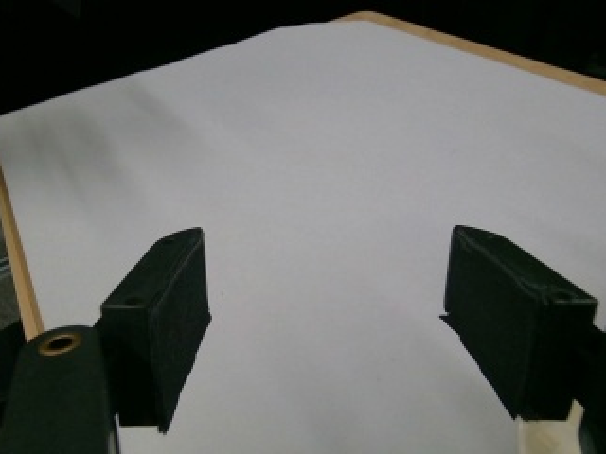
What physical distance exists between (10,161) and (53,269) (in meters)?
0.171

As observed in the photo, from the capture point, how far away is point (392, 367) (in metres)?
0.213

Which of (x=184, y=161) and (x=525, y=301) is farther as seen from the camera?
(x=184, y=161)

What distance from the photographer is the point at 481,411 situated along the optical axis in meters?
0.194

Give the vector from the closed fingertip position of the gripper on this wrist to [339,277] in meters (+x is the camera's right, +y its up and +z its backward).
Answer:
(0.017, -0.023, -0.146)

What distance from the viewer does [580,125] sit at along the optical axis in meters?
0.363

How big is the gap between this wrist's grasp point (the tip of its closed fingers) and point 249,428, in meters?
0.124

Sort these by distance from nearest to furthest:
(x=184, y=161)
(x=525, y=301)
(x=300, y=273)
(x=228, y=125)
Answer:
(x=525, y=301), (x=300, y=273), (x=184, y=161), (x=228, y=125)

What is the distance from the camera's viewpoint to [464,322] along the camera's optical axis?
0.093 metres

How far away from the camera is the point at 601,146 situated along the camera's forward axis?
13.40 inches

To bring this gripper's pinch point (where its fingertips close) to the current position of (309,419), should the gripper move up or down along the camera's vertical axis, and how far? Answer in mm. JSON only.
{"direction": "down", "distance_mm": 84}

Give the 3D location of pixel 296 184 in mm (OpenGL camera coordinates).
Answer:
(-6, 34, -329)

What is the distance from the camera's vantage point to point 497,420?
191 mm

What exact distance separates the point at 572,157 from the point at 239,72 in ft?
1.169

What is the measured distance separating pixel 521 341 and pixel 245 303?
0.191m

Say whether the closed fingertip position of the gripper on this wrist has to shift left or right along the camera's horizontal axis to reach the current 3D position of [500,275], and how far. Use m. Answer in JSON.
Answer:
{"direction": "right", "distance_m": 0.032}

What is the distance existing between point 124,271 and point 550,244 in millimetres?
280

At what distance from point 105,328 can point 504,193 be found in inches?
11.92

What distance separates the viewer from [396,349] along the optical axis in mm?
220

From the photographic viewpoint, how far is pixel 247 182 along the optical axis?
13.14 inches

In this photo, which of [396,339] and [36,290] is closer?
[396,339]

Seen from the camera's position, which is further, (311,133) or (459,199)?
(311,133)

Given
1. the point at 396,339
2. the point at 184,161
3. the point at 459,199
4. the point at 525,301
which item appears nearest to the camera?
the point at 525,301

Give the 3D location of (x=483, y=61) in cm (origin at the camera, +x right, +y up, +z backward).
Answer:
(20.6, 18.9, -47.3)

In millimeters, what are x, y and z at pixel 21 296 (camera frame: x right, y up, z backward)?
(-187, -46, -266)

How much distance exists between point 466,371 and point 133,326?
18.9 centimetres

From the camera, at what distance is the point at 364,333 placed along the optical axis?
0.228 meters
